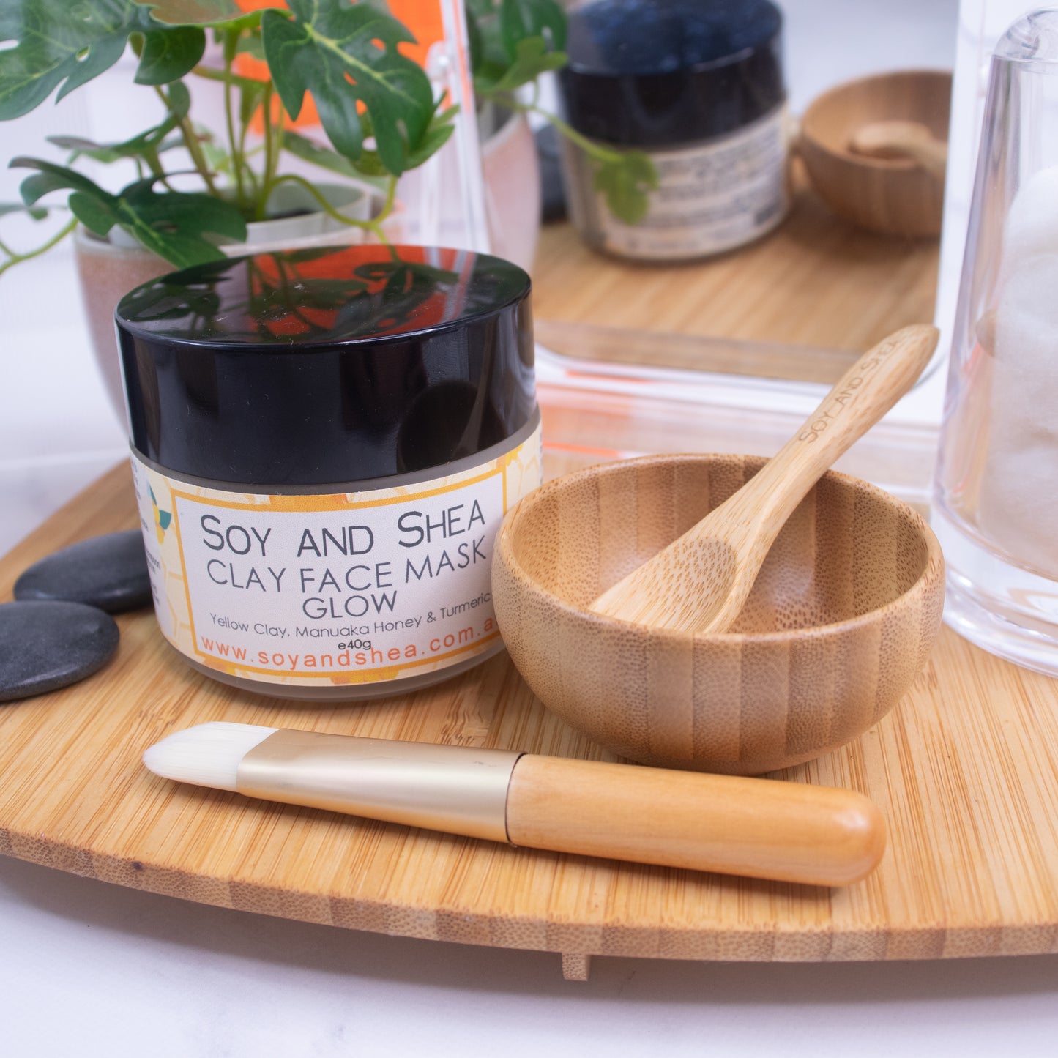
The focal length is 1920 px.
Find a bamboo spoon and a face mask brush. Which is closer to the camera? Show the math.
Bamboo spoon: at (763, 501), depth ≈ 32.8 cm
Face mask brush: at (545, 802), depth ≈ 29.4 cm
Compare the depths: 29.4 < 32.8
Answer: face mask brush
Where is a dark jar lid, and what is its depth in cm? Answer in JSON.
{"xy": [328, 363], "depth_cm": 30.9}
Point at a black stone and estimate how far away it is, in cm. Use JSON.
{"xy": [92, 573], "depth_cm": 37.9}
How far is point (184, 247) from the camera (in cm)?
38.0
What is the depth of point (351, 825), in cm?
31.0
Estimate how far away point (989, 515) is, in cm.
34.8
